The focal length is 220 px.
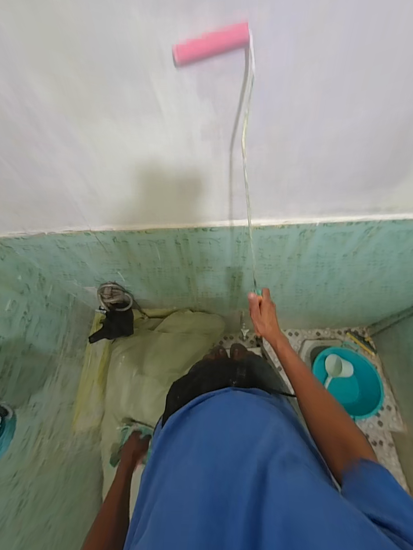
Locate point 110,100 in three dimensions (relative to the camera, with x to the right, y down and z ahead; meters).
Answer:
(-0.169, -0.307, 0.386)

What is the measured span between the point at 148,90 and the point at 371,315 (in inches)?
65.08

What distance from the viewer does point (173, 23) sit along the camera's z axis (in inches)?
12.17

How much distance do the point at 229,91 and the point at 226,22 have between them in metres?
0.083

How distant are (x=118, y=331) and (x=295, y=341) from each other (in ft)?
4.405

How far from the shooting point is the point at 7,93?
0.387 meters

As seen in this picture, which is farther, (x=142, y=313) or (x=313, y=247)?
(x=142, y=313)

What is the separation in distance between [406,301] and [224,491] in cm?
149.4

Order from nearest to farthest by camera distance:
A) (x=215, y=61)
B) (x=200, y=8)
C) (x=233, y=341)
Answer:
1. (x=200, y=8)
2. (x=215, y=61)
3. (x=233, y=341)

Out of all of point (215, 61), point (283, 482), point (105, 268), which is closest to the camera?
point (283, 482)

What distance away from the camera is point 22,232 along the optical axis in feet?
2.301

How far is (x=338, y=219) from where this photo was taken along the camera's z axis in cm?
64.3

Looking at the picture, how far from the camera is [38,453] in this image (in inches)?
34.11

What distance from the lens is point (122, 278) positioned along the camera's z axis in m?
0.973

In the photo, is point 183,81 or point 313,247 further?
point 313,247

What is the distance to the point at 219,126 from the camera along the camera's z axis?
43.0 cm

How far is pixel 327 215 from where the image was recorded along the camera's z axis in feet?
2.074

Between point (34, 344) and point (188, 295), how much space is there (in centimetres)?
65.1

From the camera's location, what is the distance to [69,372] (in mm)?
1077

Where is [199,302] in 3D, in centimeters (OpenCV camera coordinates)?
(-4.2, 15.4, 122.1)

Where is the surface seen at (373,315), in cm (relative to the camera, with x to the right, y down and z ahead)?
(107.7, 26.0, 141.2)

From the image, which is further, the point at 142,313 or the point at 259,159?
the point at 142,313

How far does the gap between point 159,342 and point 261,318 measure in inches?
38.37
